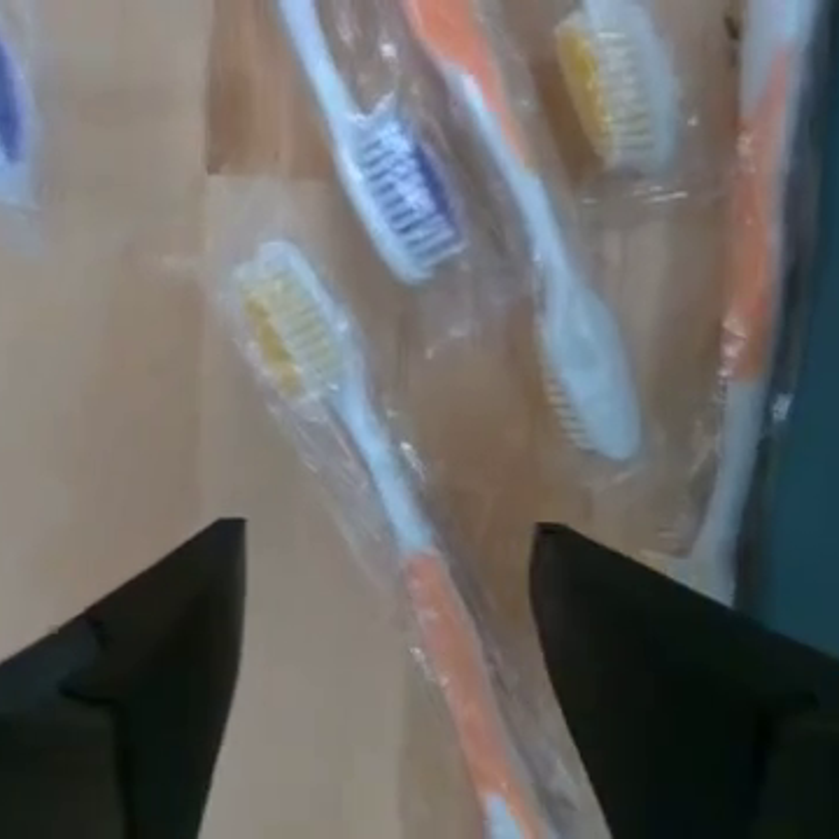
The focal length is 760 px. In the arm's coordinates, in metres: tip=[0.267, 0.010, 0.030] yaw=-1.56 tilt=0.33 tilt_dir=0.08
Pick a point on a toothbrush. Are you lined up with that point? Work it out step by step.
Toothbrush: at (586, 364)
Going straight down, the gripper lands at: (377, 511)
Offset right in the picture ≈ 0.039 m
Offset up in the picture ≈ 0.029 m
Picture right, in the arm's axes = (cos(yaw), sin(yaw)) = (cos(-1.56), sin(-1.56)) = (0.011, -1.000)
Picture up, in the arm's axes = (-sin(yaw), cos(yaw)) = (1.000, 0.011)
Move = offset right × picture right + offset up × picture up = 0.039 × (0.011, -1.000) + 0.029 × (1.000, 0.011) = (0.029, -0.039) m
New position = tip + move = (0.267, 0.010) + (0.029, -0.039) = (0.296, -0.029) m
Distance to move = √(0.029² + (-0.039)²) = 0.049 m
Lined up (within 0.02 m)? 0.049 ≥ 0.02, so no
